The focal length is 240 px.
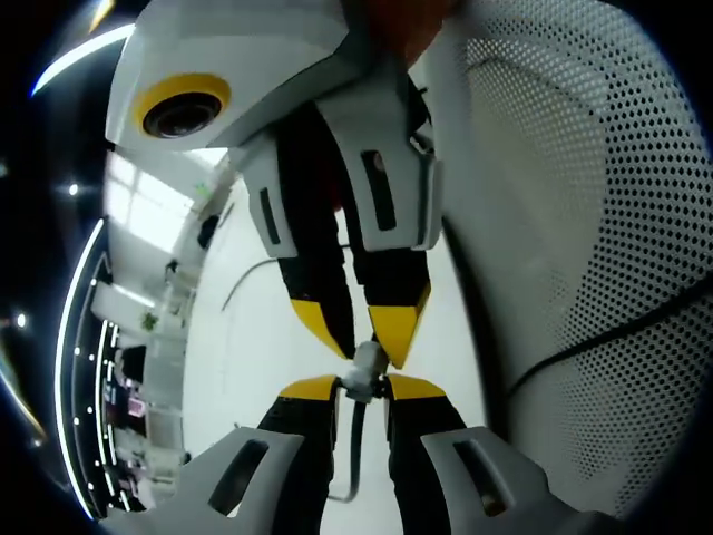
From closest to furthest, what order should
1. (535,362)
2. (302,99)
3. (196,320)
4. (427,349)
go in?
1. (302,99)
2. (535,362)
3. (427,349)
4. (196,320)

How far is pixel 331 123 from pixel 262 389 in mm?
445

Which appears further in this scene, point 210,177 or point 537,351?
point 210,177

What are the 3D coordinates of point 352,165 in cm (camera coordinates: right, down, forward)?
(-0.3, -3.4, 7.2)

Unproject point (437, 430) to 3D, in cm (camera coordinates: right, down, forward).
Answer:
(2.4, 5.0, 5.8)

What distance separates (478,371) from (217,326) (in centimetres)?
71.9

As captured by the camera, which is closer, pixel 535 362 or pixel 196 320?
pixel 535 362

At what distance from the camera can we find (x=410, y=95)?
6.3 cm

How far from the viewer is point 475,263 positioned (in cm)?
22.8

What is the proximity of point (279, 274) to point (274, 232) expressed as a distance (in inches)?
15.66

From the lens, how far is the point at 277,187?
0.297 feet

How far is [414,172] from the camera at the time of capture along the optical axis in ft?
0.212

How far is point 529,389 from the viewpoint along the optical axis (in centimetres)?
14.5

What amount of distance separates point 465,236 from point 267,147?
227mm

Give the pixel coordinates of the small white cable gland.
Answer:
(364, 369)

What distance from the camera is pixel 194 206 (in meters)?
2.408

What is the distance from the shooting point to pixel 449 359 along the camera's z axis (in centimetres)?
20.8

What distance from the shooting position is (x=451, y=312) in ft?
0.742
